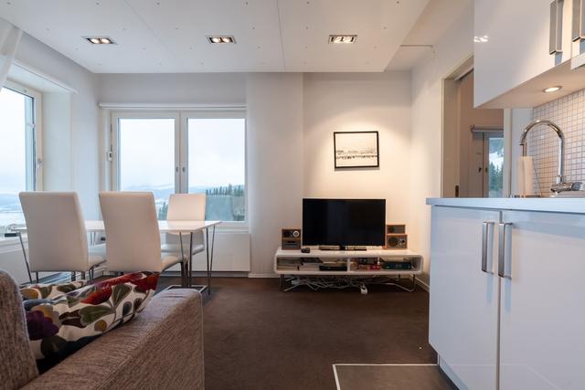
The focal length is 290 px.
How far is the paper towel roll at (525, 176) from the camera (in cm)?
148.1
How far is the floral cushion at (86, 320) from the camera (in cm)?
65.2
